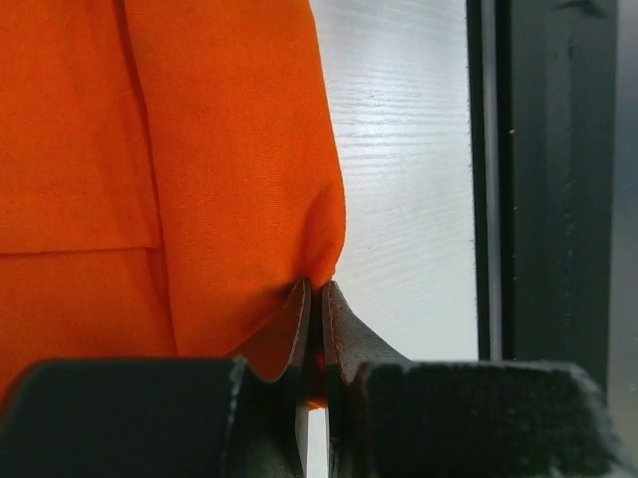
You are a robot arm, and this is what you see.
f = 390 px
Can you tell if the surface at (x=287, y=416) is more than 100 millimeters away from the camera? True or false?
false
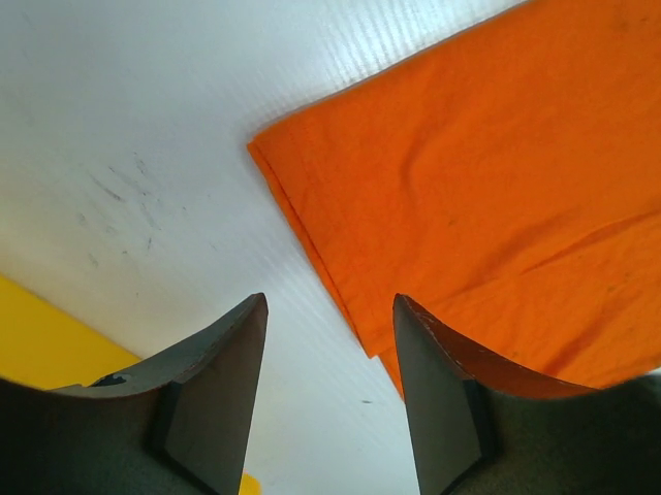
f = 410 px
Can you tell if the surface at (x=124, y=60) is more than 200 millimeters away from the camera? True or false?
false
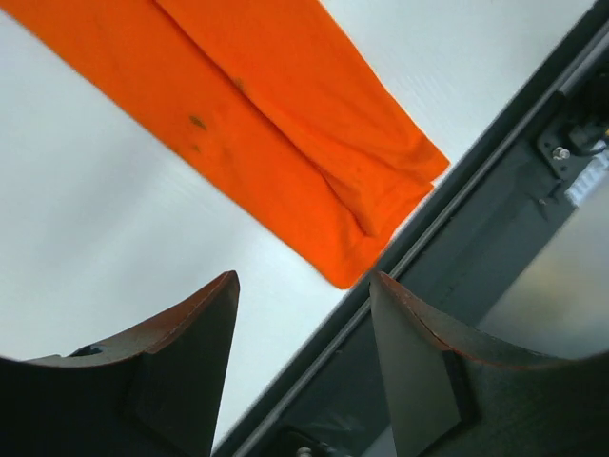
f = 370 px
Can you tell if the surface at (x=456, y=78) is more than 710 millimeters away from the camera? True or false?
false
